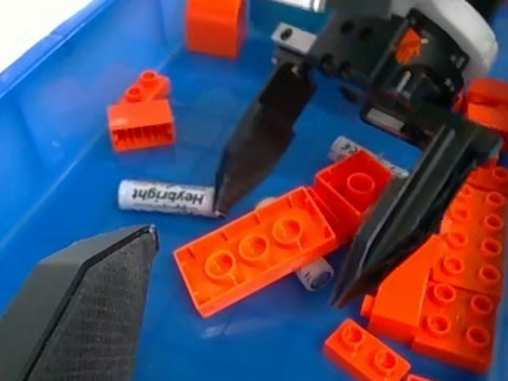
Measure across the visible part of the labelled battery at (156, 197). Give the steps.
True size ≈ 4.2 cm
Endpoints: (117, 194), (212, 202)
Size in pixels = √((212 - 117)² + (202 - 194)²) = 95 px
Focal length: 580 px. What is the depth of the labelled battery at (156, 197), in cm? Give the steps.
Distance from the camera = focal length × true size / size in pixels = 580 × 4.2 / 95 = 25.6 cm
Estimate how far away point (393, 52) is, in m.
0.200
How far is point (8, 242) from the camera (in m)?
0.241
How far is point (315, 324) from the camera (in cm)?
23.1
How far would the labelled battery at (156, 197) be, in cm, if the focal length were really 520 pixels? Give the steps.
Distance from the camera = focal length × true size / size in pixels = 520 × 4.2 / 95 = 23.0 cm
